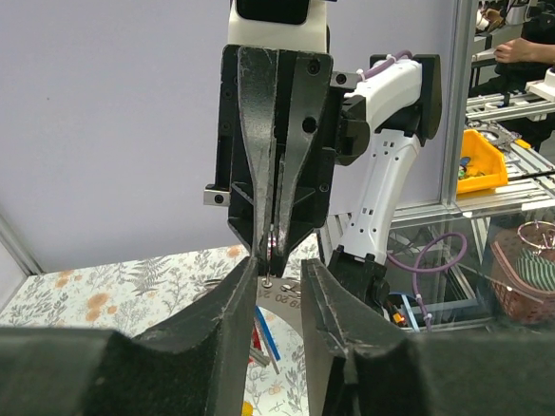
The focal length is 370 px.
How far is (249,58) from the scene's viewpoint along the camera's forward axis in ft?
0.638

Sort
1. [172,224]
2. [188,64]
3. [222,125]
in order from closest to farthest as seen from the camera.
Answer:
[222,125]
[188,64]
[172,224]

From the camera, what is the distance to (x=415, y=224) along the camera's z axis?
812 mm

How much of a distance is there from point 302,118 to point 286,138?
13mm

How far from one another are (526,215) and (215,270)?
2.195 feet

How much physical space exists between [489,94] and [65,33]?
133.1 cm

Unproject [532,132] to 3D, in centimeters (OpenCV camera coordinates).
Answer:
(85.1, -25.2, 120.9)

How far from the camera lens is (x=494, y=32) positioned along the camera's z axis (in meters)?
0.779

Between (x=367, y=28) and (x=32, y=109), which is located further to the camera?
(x=32, y=109)

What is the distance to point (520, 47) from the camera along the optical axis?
121.5cm

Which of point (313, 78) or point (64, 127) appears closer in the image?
point (313, 78)

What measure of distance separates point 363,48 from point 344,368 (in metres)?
0.717

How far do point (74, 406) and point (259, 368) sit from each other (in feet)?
1.948

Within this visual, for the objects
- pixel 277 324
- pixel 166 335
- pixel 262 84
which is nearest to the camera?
pixel 166 335

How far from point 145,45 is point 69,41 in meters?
0.133

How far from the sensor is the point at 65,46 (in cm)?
66.8

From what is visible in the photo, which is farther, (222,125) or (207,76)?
(207,76)

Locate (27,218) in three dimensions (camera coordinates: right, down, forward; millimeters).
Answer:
(-584, 26, 866)

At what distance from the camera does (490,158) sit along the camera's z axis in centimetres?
86.6

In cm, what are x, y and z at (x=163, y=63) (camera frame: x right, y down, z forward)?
(-20.8, -26.5, 68.6)

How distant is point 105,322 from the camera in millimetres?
726

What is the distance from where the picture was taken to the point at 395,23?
2.142 feet

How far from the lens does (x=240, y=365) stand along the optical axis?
0.094 metres
